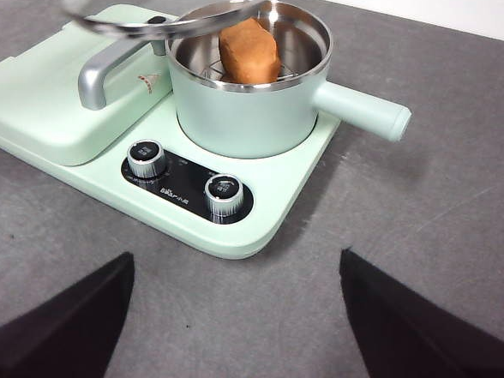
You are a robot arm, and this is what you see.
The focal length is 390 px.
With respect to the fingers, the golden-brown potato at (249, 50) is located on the right.
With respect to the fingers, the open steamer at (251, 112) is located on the right.
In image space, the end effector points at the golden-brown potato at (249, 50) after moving up.
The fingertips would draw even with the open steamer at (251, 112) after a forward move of 8.9 inches.
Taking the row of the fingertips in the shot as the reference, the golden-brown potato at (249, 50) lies above it.
